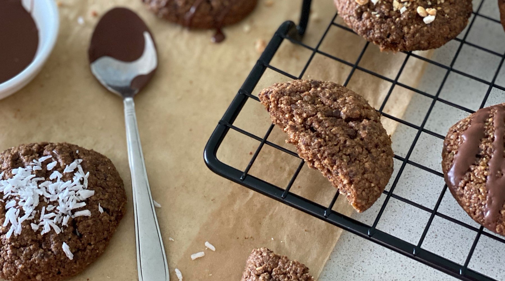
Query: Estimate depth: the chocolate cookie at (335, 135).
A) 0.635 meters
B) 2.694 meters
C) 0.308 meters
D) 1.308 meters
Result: C
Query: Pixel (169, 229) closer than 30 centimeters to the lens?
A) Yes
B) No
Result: B
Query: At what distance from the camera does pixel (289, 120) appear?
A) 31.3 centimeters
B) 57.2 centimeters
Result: A
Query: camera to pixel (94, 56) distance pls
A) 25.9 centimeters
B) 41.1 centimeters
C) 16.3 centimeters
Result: B
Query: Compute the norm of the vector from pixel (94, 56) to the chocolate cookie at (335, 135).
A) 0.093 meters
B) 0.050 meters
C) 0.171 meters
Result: C
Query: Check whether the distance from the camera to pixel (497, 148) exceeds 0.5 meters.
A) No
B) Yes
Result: A
